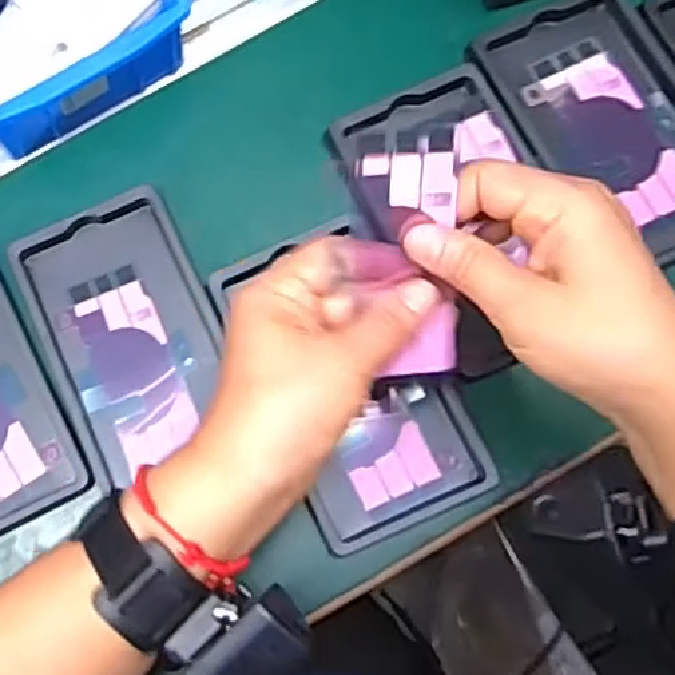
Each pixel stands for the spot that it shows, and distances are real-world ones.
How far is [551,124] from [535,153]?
24 millimetres

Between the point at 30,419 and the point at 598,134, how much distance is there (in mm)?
353

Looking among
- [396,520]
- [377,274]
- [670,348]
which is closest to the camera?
[670,348]

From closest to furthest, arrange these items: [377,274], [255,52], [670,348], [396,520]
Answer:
[670,348] < [377,274] < [396,520] < [255,52]

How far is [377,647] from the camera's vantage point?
0.599 metres

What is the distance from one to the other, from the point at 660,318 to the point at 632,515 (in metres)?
0.085

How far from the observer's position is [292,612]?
1.159ft

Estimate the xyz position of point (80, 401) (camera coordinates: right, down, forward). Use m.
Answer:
(-0.138, 0.035, 0.428)

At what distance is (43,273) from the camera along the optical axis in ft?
1.442

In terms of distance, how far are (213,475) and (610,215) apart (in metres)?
0.176

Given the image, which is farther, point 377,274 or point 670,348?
point 377,274

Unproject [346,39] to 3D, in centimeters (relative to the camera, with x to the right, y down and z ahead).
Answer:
(0.4, -18.2, 50.3)

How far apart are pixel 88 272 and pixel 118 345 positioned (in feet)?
0.151

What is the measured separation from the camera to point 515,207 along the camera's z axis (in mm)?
339

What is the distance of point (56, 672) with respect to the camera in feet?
1.028

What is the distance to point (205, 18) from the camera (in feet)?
1.617

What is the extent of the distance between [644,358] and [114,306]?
0.261 metres

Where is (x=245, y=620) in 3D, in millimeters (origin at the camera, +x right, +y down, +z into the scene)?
(-39, 113, 336)

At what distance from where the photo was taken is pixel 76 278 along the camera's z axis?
444mm

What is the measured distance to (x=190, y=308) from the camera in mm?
446

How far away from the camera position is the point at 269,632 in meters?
0.336

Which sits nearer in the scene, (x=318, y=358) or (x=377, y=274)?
(x=318, y=358)
